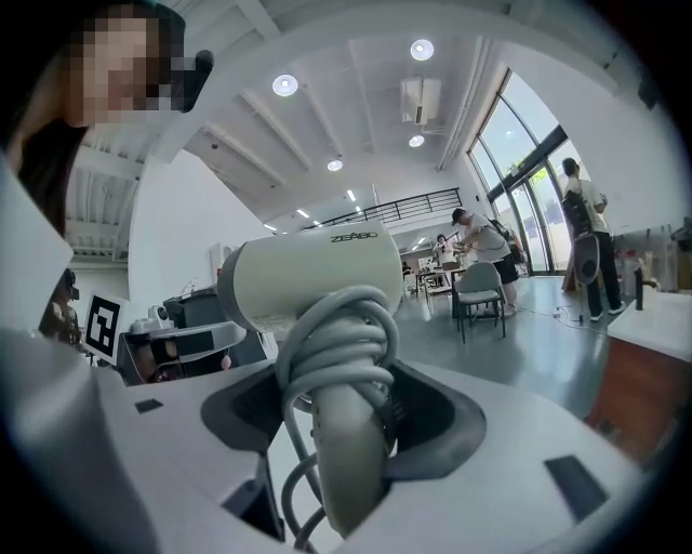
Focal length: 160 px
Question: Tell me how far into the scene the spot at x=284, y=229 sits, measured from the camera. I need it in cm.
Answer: 793 centimeters, roughly.

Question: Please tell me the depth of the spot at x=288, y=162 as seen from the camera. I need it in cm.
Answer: It's 503 centimeters away.

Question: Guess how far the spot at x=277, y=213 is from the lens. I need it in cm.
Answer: Somewhere near 625 centimeters.

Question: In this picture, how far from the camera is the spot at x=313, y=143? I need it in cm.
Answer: About 445 centimeters.

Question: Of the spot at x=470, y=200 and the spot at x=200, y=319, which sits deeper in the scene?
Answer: Probably the spot at x=470, y=200.

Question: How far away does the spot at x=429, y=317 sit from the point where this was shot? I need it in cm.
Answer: The spot at x=429, y=317 sits about 239 centimeters away.

